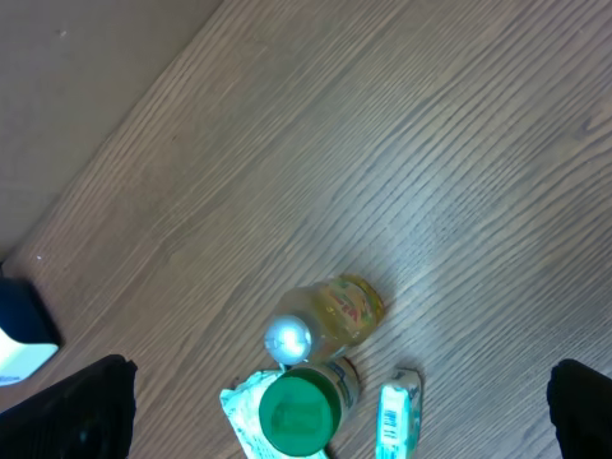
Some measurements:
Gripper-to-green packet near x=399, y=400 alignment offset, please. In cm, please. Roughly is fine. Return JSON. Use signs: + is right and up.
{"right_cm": 4, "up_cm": -20}
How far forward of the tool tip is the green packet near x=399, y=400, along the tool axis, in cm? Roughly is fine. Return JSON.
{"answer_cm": 18}
